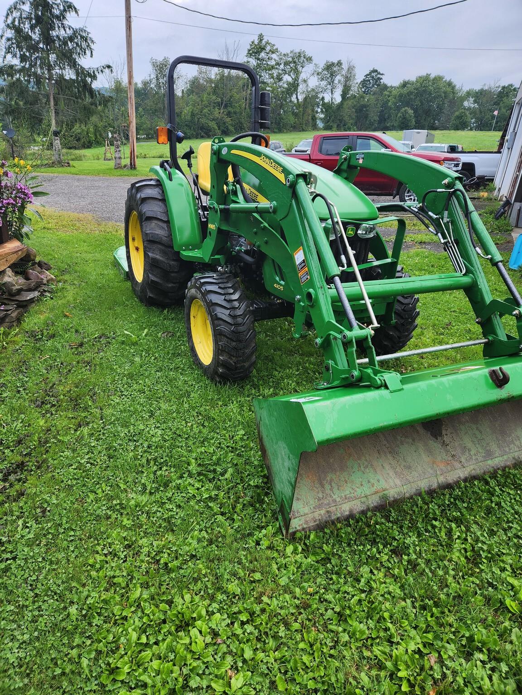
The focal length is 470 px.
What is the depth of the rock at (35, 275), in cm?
550.0
